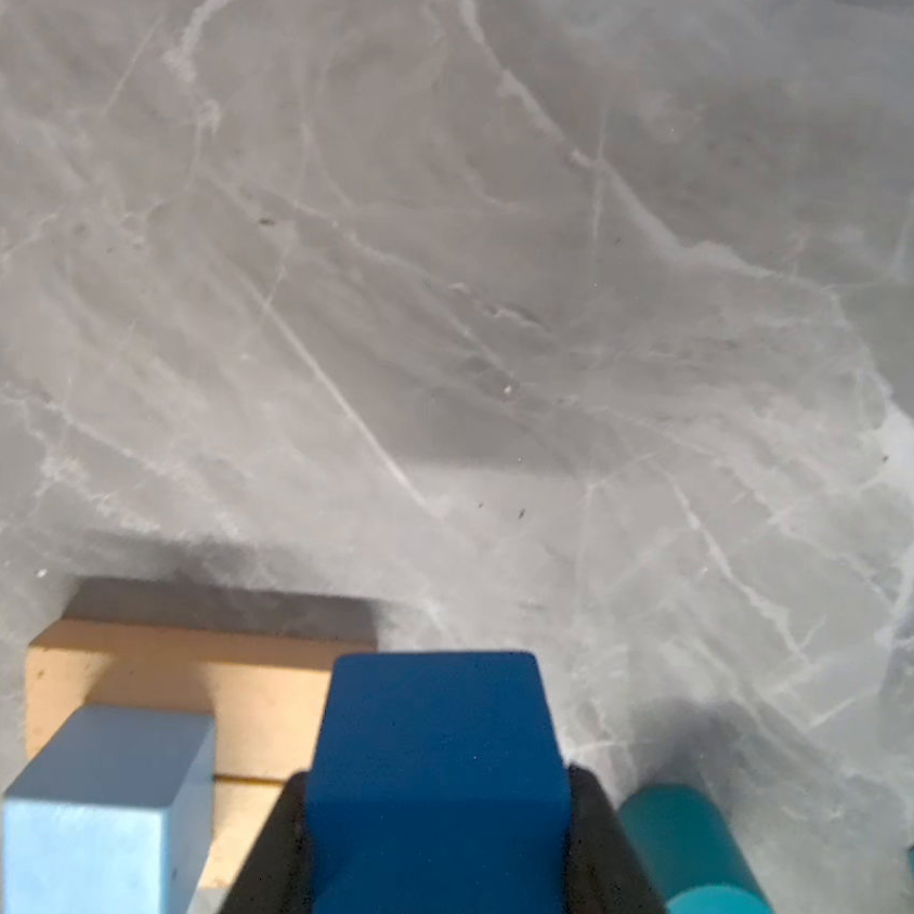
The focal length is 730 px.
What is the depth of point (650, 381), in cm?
16.4
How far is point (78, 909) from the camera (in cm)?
13.1
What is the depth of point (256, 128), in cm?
15.8
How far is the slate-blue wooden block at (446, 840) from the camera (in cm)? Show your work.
True span ≈ 2.9 cm
Opposite edges: (312, 840), (564, 840)
Span in pixels = 564 - 312 = 252 px
Distance from the camera = focal length · true span / span in pixels = 730 · 2.9 / 252 = 8.4 cm
